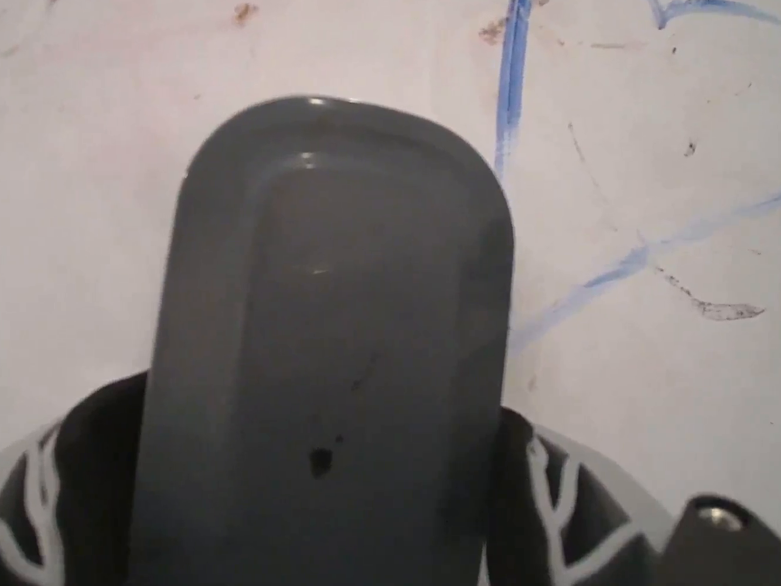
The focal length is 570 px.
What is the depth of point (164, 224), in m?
0.107
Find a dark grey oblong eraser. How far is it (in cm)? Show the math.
Location: (321, 411)
Edge pixels: (140, 443), (487, 485)
Size in pixels = √((487 - 140)² + (485 - 443)²) = 350 px
Actual size ≈ 5.9 cm
Depth = focal length × actual size / size in pixels = 570 × 5.9 / 350 = 9.6 cm
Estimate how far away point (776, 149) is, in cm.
13.6
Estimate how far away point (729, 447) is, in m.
0.127
